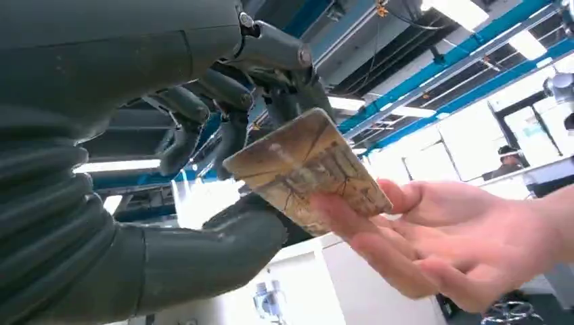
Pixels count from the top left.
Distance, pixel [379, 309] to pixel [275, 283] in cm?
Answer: 40.7 cm
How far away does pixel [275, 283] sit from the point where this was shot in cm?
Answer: 77.4 cm
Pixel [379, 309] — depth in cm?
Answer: 41.6 cm
